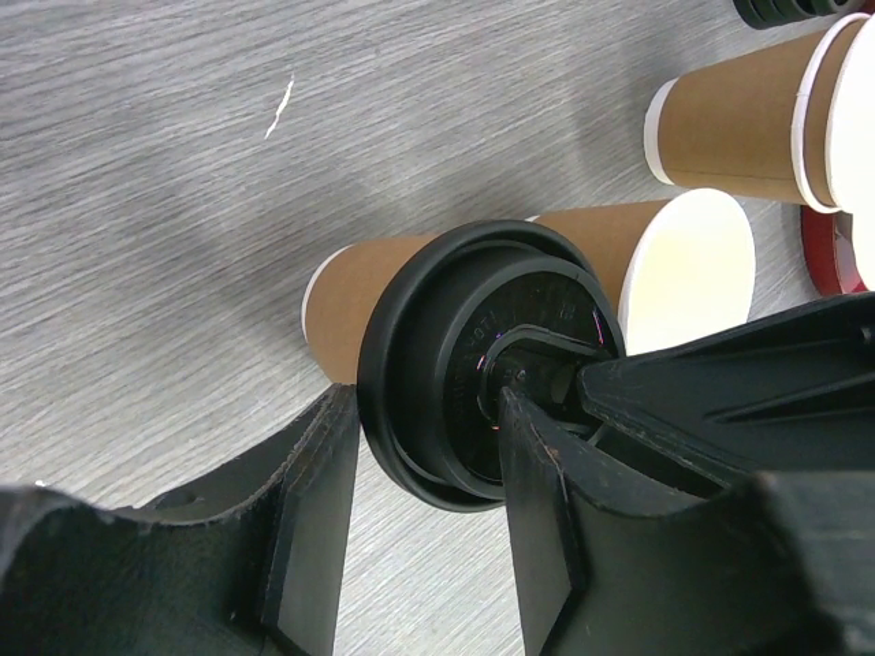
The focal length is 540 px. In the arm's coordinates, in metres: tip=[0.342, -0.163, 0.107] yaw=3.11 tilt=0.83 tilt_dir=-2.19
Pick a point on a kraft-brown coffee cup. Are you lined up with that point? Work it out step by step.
Kraft-brown coffee cup: pixel (345, 290)
Going straight down, the gripper lands at: (426, 396)
Offset right in the picture ~ 0.000 m
Offset up in the picture ~ 0.023 m
Picture right, in the arm's axes = (cos(yaw), sin(yaw)) = (cos(3.11), sin(3.11)) = (-1.000, 0.032)
Picture up, in the arm's axes = (-sin(yaw), cos(yaw)) = (-0.032, -1.000)
Move = offset right * picture right + offset up * picture up = 0.000 * (-1.000, 0.032) + 0.023 * (-0.032, -1.000) = (-0.001, -0.023) m
Goal = tip + move = (0.342, -0.163) + (-0.001, -0.023) = (0.341, -0.186) m
Distance to move = sqrt((-0.001)**2 + (-0.023)**2) = 0.023 m
Lined up (within 0.02 m)? 0.023 >= 0.02, so no
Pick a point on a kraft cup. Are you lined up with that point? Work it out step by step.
Kraft cup: pixel (673, 263)
Going straight down, the gripper lands at: (426, 396)
Offset right in the picture ~ 0.109 m
Offset up in the picture ~ 0.031 m
Picture right, in the arm's axes = (cos(yaw), sin(yaw)) = (cos(3.11), sin(3.11)) = (-1.000, 0.032)
Picture up, in the arm's axes = (-sin(yaw), cos(yaw)) = (-0.032, -1.000)
Move = offset right * picture right + offset up * picture up = 0.109 * (-1.000, 0.032) + 0.031 * (-0.032, -1.000) = (-0.110, -0.028) m
Goal = tip + move = (0.342, -0.163) + (-0.110, -0.028) = (0.232, -0.191) m
Distance to move = sqrt((-0.110)**2 + (-0.028)**2) = 0.114 m
Lined up (within 0.02 m)? 0.114 >= 0.02, so no
